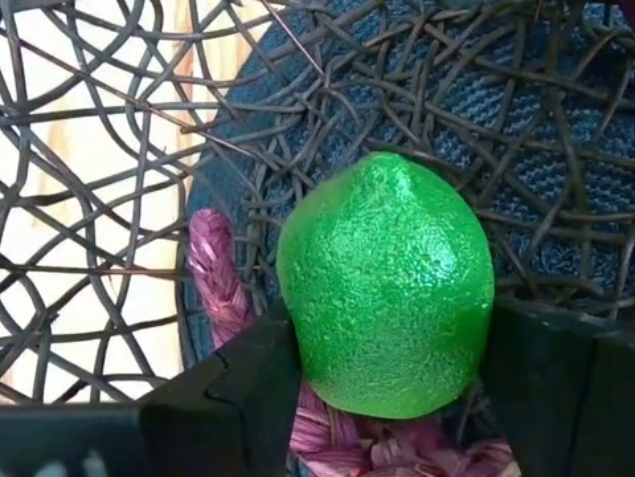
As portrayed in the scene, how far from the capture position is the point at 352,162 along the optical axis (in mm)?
204

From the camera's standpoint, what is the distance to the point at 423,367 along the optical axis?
87 mm

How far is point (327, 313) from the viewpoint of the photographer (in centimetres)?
8.6

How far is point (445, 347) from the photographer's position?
86mm

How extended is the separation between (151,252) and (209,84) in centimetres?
10.2

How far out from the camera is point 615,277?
0.507 feet

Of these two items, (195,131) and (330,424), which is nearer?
(330,424)

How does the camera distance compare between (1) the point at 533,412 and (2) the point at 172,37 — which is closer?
(1) the point at 533,412

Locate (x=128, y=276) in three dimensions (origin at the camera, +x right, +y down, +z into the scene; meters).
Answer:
(-0.108, 0.022, 0.252)

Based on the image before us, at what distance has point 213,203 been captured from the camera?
0.770 ft

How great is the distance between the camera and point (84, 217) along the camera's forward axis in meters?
0.27

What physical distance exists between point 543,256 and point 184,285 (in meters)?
0.18

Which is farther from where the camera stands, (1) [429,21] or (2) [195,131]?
(2) [195,131]

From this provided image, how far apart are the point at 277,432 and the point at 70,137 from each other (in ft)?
0.94

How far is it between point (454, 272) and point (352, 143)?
134 millimetres

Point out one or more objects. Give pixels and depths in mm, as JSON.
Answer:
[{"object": "green lime", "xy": [386, 281], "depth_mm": 83}]

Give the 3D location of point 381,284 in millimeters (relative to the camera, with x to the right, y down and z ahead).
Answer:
(13, 9, 83)

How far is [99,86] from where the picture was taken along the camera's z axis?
0.29 metres
